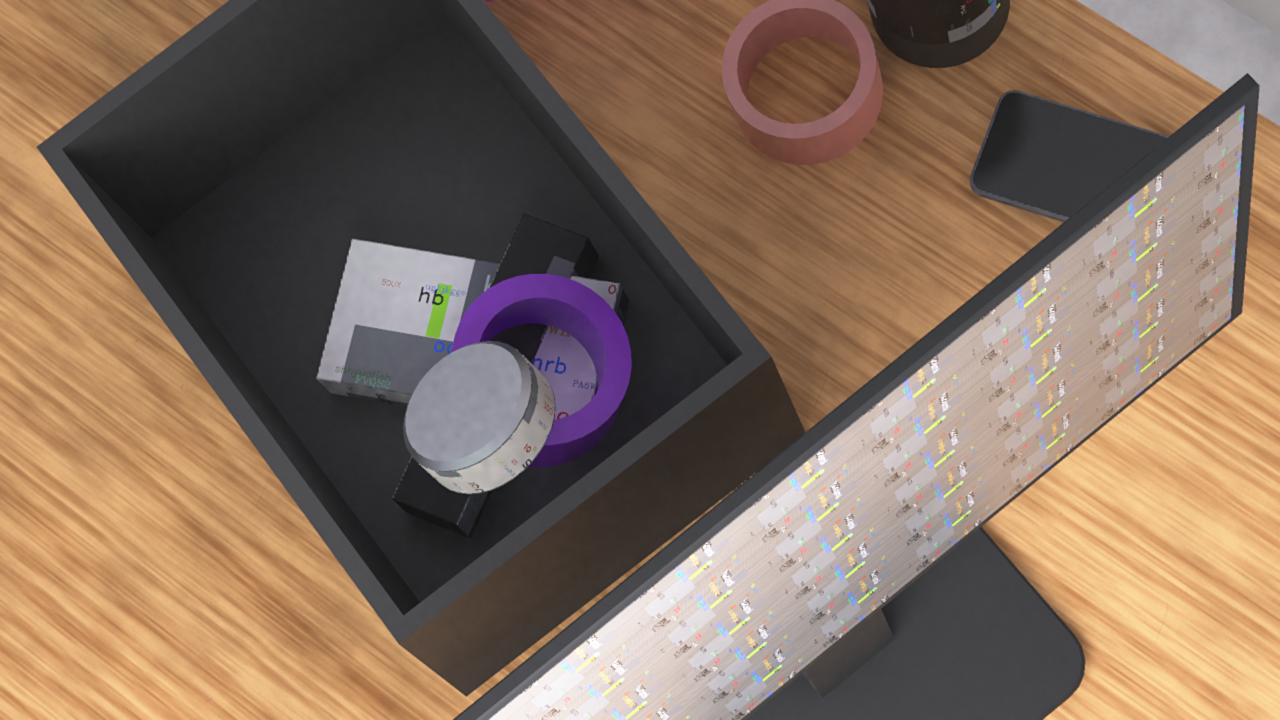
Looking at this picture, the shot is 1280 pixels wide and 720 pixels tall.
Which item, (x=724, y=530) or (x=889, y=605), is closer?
(x=724, y=530)

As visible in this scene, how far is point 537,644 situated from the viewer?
1840 mm

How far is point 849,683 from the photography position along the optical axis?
5.879 ft

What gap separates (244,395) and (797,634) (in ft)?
1.218

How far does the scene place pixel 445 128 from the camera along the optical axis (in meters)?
1.940

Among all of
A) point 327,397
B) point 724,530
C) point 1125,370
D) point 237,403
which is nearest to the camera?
point 724,530

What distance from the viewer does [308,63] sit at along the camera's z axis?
190.1 centimetres

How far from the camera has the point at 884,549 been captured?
1.560 m

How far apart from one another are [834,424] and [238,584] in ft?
2.135

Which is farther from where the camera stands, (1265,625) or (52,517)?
(52,517)

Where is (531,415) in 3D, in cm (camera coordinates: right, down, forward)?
(-6.1, 3.1, 170.4)

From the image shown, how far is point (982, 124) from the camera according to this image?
1.884 m

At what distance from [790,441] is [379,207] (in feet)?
1.014

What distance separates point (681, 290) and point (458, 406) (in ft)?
0.507

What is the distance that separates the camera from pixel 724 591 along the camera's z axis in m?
1.421

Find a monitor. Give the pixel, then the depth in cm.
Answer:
(923,487), 151.3 cm

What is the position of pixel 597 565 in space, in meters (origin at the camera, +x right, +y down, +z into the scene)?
(-0.025, 0.121, 1.794)

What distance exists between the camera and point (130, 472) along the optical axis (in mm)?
1914
